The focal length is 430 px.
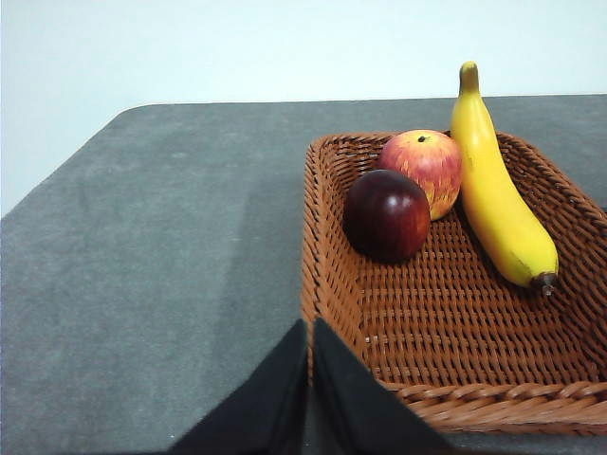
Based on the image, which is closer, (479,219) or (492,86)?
(479,219)

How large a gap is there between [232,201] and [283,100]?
1.076 ft

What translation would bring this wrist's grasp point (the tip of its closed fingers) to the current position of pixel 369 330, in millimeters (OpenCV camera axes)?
(36, 35, 149)

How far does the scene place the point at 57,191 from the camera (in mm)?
445

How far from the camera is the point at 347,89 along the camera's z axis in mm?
692

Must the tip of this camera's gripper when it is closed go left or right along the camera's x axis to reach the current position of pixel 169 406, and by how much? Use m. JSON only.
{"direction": "left", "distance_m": 0.078}

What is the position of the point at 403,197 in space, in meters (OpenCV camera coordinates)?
(0.064, -0.021, 0.295)

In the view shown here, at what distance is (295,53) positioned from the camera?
2.161 ft

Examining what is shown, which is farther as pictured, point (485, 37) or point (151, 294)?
point (485, 37)

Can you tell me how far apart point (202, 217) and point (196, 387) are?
0.612 feet

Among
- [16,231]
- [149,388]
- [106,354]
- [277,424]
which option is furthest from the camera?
[16,231]

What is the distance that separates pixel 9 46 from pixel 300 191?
528mm

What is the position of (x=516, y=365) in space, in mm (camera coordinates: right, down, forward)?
(118, 79, 248)

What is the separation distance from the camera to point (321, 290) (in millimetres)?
218

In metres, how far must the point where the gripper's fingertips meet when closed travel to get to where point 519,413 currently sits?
0.10

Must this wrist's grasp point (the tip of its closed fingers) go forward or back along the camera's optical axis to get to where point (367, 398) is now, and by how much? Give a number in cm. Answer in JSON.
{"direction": "back", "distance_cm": 4.3}

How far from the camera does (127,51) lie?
2.127ft

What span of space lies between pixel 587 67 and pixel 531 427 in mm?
695

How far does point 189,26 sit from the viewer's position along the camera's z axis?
63.3cm

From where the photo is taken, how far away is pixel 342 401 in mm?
79

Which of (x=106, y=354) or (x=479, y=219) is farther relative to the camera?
(x=479, y=219)

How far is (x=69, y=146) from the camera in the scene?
2.364ft

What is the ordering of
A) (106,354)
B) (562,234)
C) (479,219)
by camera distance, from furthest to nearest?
(479,219) → (562,234) → (106,354)

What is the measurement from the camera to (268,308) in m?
0.30

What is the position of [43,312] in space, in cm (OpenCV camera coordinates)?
(-18.3, 5.8, 29.6)

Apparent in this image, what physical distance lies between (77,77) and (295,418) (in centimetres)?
72.4

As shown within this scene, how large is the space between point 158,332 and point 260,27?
510 millimetres
